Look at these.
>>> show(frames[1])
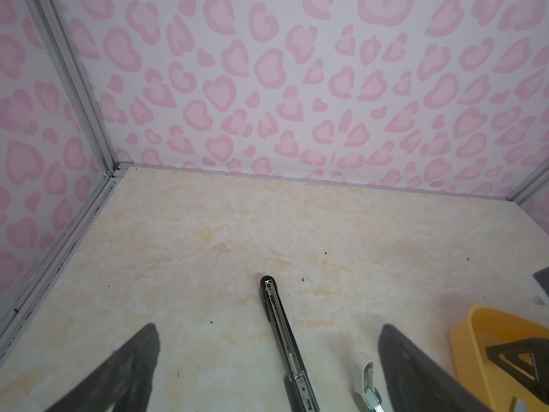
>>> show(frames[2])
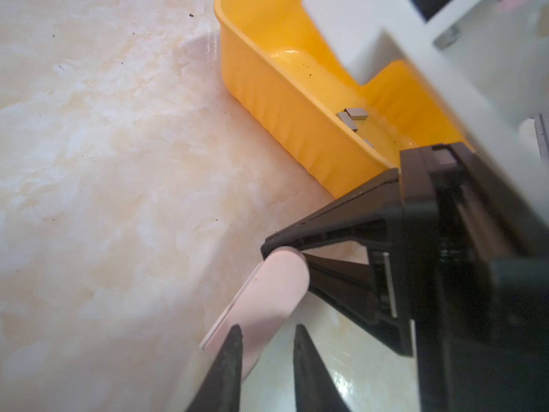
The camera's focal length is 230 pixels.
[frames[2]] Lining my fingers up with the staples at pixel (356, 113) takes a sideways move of 10.5 cm right.
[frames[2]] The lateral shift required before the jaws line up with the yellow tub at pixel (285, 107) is 1.7 cm right.
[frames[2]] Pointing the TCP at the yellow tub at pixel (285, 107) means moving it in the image up.
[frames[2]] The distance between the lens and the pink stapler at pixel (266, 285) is 11.0 cm.
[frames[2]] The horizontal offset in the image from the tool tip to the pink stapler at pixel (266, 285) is 0.1 cm right.
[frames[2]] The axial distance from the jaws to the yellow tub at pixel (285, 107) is 13.0 cm.
